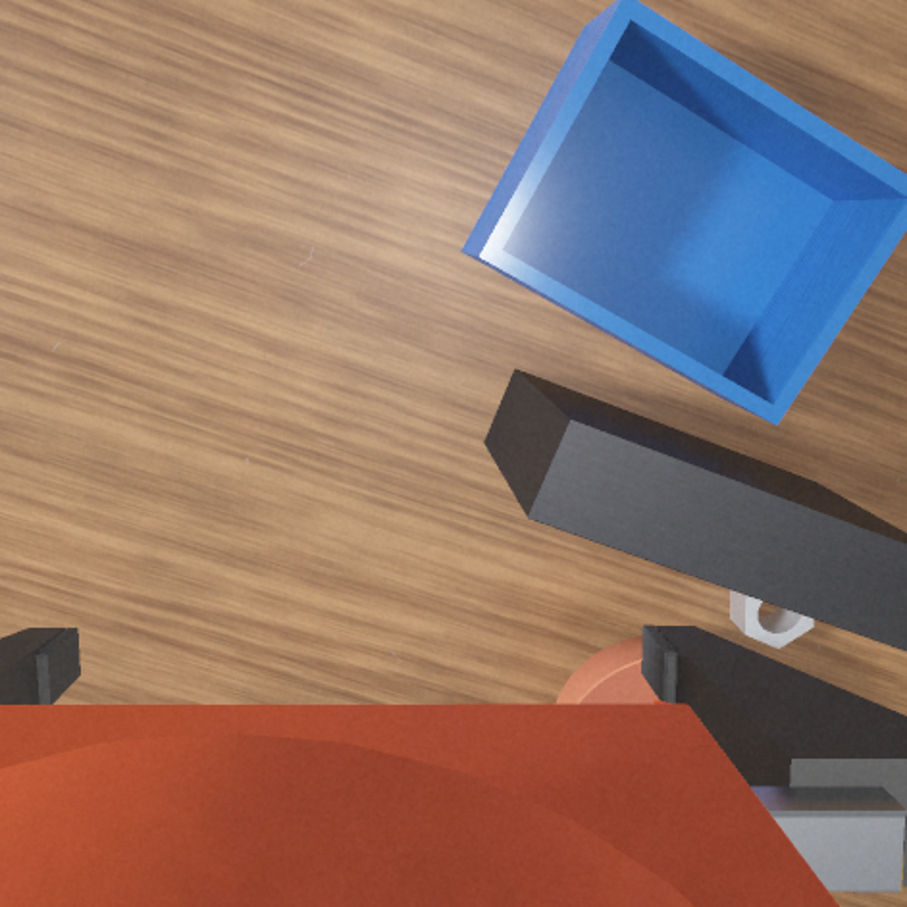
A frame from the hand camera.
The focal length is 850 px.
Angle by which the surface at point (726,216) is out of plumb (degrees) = 90°
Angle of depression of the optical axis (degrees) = 73°
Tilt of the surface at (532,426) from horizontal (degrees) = 90°
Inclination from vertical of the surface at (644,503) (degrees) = 90°
